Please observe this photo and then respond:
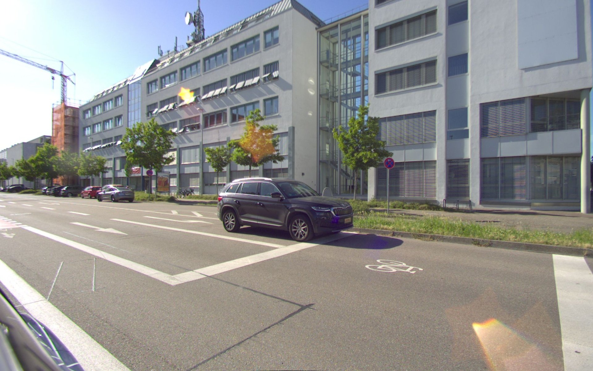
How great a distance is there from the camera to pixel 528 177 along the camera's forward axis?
18795mm

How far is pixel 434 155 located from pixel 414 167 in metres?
1.73

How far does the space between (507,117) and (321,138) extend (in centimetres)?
1792

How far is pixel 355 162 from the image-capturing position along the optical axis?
833 inches

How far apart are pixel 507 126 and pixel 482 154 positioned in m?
2.09

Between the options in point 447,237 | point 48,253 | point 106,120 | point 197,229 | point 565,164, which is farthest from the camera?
point 106,120

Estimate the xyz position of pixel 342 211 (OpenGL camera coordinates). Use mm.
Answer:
(1291, -653, -7825)

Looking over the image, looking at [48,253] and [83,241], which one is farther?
[83,241]

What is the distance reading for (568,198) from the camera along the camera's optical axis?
19.0m

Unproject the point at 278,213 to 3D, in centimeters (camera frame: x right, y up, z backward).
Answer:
(-37, -77, -846)

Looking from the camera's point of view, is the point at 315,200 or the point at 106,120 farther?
the point at 106,120

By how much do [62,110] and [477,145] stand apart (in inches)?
3311

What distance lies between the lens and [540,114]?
22628 millimetres

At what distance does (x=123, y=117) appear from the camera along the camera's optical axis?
177 ft

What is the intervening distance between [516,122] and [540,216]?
675 cm

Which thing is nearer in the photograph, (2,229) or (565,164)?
(2,229)

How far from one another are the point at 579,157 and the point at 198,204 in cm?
2728

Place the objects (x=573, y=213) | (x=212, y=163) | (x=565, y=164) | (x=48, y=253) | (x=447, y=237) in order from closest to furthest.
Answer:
(x=48, y=253) → (x=447, y=237) → (x=573, y=213) → (x=565, y=164) → (x=212, y=163)

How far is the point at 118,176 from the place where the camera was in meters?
55.1

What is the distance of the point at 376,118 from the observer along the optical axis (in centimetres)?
2082

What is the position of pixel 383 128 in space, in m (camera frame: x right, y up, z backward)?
(7.20, 4.30, -24.31)

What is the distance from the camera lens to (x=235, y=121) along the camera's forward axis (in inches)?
1429

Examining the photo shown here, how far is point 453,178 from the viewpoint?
84.3 ft
